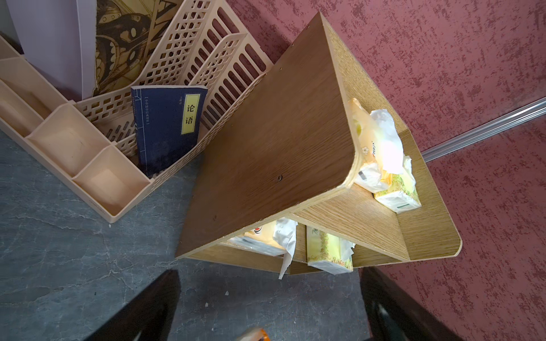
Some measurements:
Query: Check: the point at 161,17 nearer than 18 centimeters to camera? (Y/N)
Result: N
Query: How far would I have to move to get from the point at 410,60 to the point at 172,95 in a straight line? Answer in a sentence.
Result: My estimate is 59.9 centimeters.
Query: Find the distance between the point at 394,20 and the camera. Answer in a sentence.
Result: I'd estimate 44.7 centimeters.
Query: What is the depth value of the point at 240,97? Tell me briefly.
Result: Looks like 36.2 centimeters.
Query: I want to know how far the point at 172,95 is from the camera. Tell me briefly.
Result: Roughly 34.6 centimeters from the viewpoint.
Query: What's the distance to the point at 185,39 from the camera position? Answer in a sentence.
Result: It's roughly 39.6 centimeters from the lens.
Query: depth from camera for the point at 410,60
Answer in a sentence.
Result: The camera is 51.6 centimeters from the point at 410,60.
